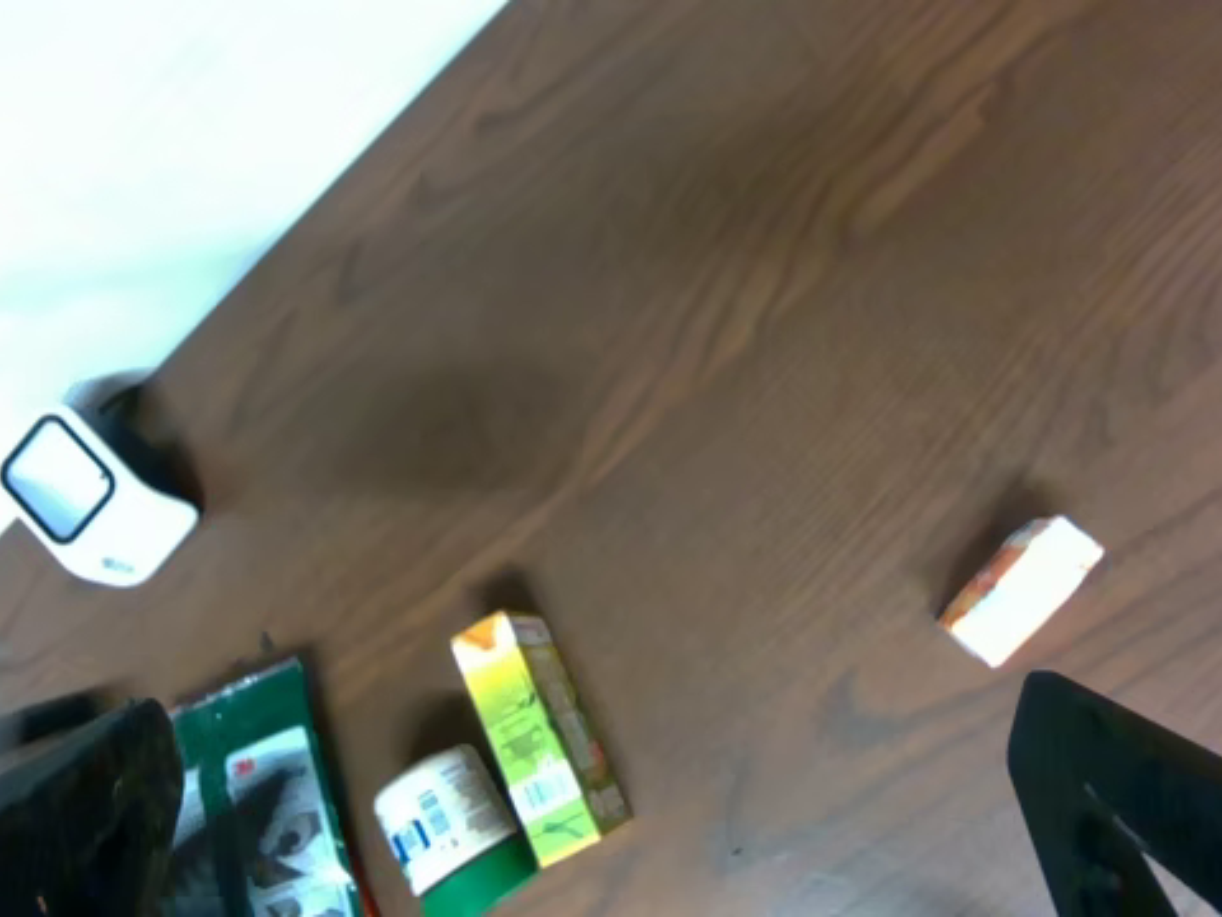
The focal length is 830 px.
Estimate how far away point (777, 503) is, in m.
0.479
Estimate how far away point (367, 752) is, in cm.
54.5
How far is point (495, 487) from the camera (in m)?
0.552
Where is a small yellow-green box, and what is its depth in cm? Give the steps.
Position in the image: (546, 750)
Endpoints: (487, 620), (587, 845)
Span in pixels = √((587 - 487)² + (845 - 620)²) = 246 px
Actual span ≈ 13.0 cm
Distance from the camera = focal length · actual span / span in pixels = 830 · 13.0 / 246 = 43.9 cm
